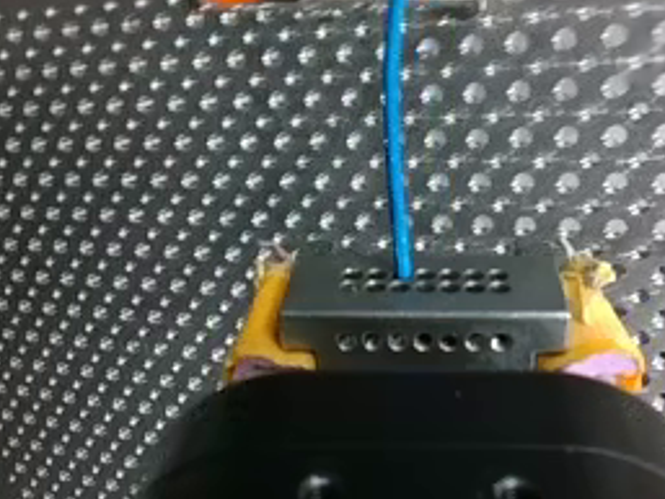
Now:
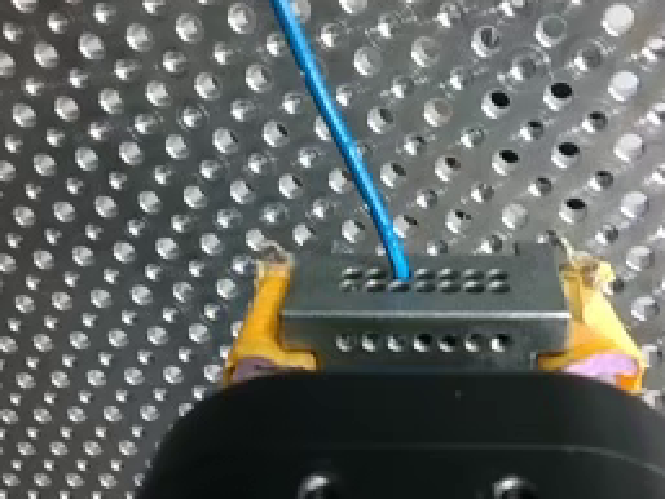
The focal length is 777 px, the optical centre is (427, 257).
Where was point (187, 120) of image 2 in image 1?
hidden
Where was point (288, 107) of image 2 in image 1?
hidden
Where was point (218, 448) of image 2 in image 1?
on the gripper
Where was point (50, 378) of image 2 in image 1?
out of view
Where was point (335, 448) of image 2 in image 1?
on the gripper
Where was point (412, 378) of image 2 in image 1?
on the gripper
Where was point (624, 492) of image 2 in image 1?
on the gripper
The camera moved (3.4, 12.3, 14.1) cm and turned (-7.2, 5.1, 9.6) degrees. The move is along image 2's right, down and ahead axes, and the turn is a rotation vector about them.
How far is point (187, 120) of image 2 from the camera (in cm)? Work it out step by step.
Same point in image 1: hidden, so can't triangulate
Estimated depth ≈ 31.3 cm
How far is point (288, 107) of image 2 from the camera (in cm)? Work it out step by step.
Same point in image 1: hidden, so can't triangulate
Estimated depth ≈ 30.0 cm
